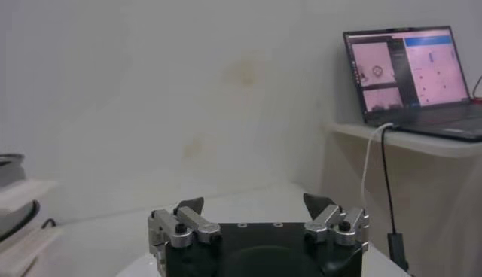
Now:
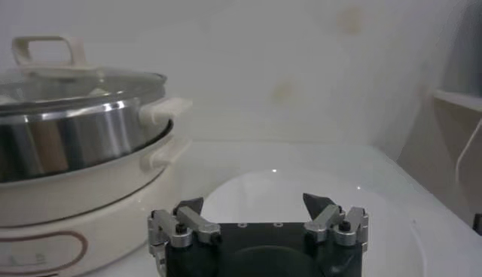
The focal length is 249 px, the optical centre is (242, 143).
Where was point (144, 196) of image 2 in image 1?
out of view
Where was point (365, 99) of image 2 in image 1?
[275, 141]
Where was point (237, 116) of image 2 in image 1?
[148, 178]
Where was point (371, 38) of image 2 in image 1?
[267, 86]
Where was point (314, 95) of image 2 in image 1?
[226, 145]
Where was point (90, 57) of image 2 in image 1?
out of view
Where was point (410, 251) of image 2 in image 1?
out of view
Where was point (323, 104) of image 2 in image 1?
[236, 152]
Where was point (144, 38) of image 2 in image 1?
[23, 108]
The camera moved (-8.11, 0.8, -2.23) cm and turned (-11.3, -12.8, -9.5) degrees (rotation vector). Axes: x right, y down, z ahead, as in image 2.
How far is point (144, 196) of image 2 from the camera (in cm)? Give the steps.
Same point in image 1: out of view, so can't triangulate
Depth by eye ~ 33.4 cm
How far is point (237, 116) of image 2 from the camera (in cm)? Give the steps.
Same point in image 1: (148, 178)
Lens distortion: small
Without the rotation = (148, 178) rotated by (11.3, 12.8, 9.5) degrees = (207, 118)
Shift in x = 207 - 237 = -30 px
Pixels from centre = 207 - 242 = -35 px
Depth = (focal length * move right - pixels from centre * move ahead) / shift = (249 * (-8.11) - (-35) * (-2.23)) / (-30) = (-2019.39 - 78.05) / (-30) = -2097.44 / (-30) = 69.9 cm
